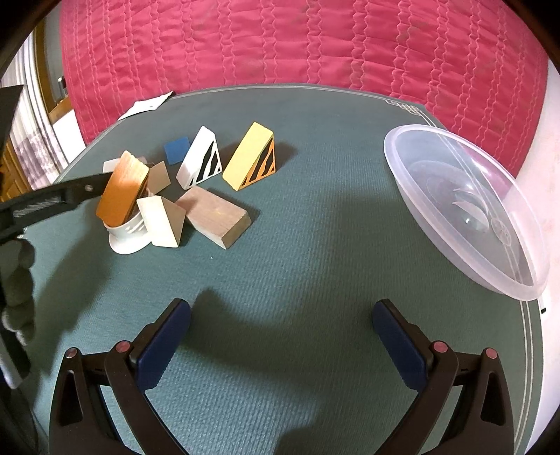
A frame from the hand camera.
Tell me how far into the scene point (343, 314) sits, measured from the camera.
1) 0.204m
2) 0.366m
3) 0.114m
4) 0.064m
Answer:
3
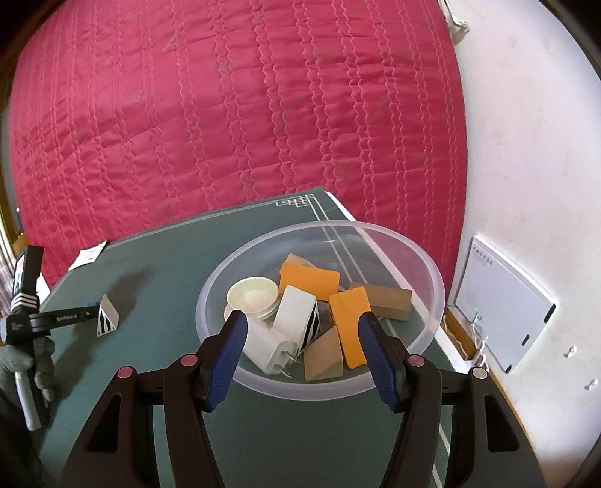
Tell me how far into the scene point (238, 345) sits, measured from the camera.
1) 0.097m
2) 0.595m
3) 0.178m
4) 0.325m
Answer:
1
